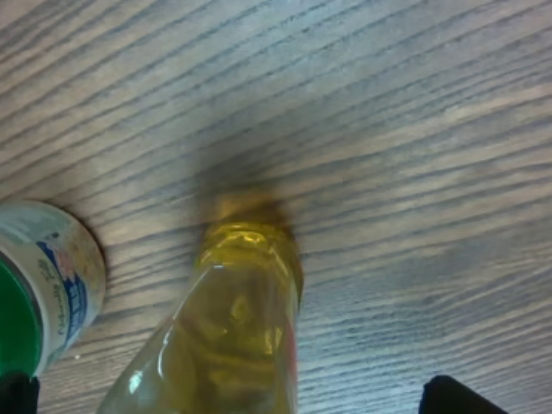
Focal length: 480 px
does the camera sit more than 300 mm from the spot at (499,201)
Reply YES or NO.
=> NO
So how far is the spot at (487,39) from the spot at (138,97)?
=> 138 mm
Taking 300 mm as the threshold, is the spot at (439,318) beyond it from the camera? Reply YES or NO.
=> NO
